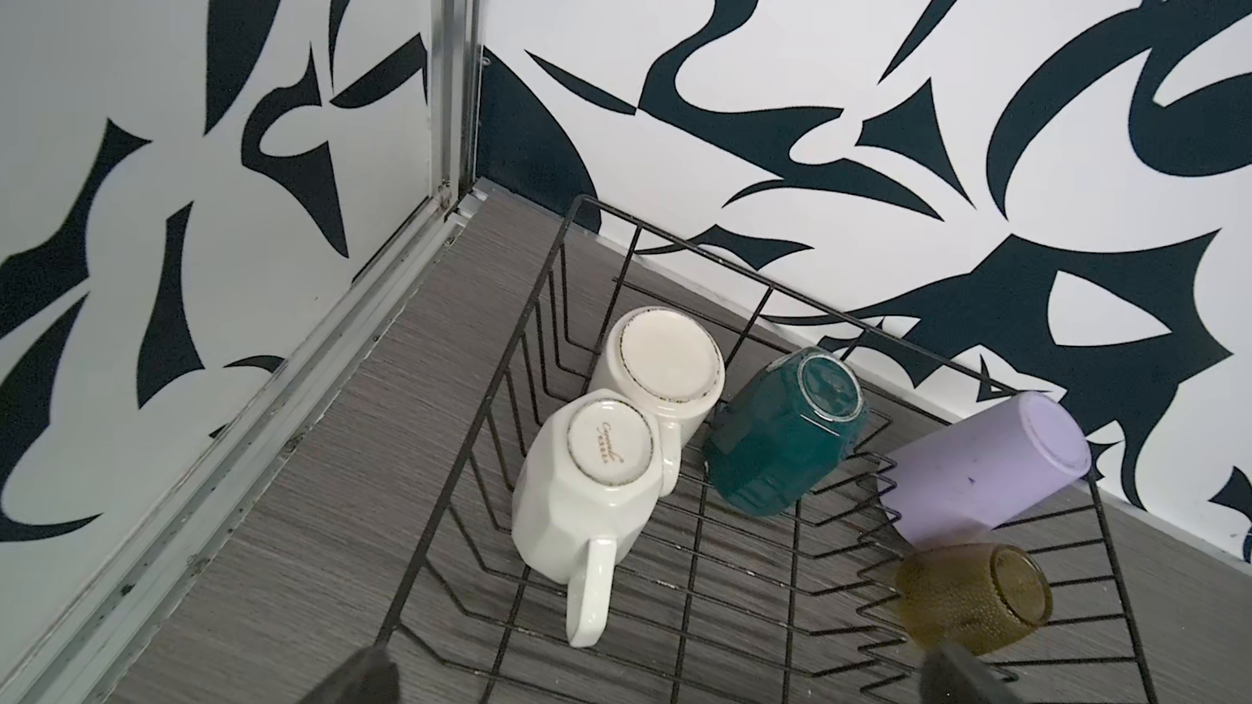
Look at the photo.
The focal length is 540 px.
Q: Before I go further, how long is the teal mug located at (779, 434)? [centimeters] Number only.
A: 12.6
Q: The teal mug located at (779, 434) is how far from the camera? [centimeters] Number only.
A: 34.3
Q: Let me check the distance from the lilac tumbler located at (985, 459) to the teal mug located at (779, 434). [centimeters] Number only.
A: 15.9
